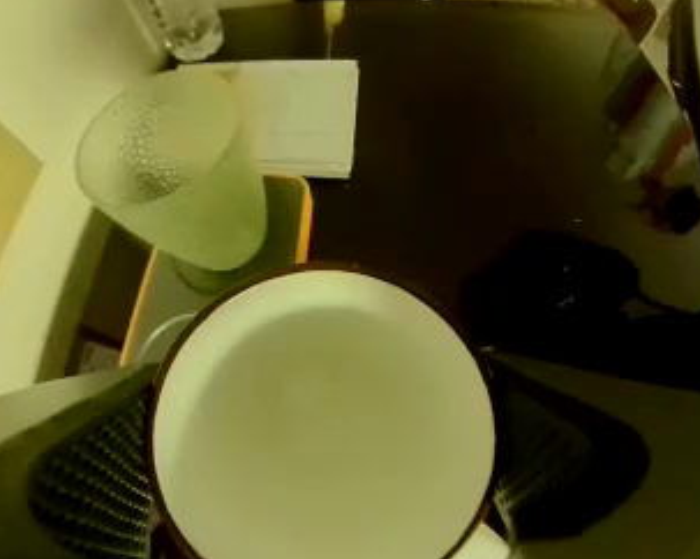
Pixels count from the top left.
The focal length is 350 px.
1. I'd like the distance from the camera to the orange-edged tray. [meters] Leave out the unit. Not visible? Then just say 'unknown'.
0.216
2. depth of the spot at (x=451, y=174)
[meters] Leave out the unit.
0.243
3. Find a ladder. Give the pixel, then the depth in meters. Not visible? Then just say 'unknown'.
unknown
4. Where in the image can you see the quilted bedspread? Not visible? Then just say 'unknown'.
unknown
